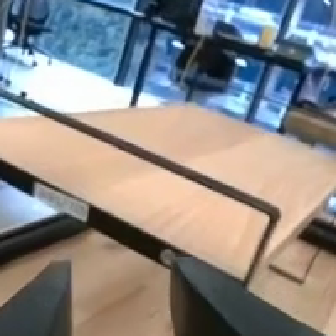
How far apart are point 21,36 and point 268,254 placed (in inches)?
209.54

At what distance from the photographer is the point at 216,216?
0.308 meters

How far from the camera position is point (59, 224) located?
546mm

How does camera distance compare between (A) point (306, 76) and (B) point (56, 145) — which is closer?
(B) point (56, 145)

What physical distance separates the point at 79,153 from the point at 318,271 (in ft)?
1.487

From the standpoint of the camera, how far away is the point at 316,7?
459.2 cm

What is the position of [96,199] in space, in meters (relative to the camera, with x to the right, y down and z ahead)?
(-0.037, 0.016, 0.277)

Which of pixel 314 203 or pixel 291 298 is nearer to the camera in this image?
pixel 314 203

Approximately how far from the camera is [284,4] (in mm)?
4665

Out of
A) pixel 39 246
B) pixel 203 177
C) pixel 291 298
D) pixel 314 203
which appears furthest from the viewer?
pixel 291 298

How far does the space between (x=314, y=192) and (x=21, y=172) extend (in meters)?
0.234

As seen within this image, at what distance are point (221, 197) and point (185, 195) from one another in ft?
0.086

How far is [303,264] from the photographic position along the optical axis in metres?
0.702

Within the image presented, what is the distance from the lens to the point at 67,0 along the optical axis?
5.093m

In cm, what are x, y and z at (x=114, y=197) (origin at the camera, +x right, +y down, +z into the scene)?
(-2.9, 1.6, 28.8)

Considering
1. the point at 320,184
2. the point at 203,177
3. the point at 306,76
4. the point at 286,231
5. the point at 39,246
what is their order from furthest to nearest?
the point at 306,76 > the point at 39,246 > the point at 320,184 > the point at 286,231 > the point at 203,177

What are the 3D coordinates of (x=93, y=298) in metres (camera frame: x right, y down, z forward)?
(-0.065, 0.112, 0.462)

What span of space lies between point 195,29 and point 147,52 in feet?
1.946

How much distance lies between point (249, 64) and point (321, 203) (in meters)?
4.169

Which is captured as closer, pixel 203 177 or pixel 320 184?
pixel 203 177

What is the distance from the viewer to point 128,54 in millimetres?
4981

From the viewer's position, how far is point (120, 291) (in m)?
0.490

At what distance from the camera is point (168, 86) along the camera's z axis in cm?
475.2
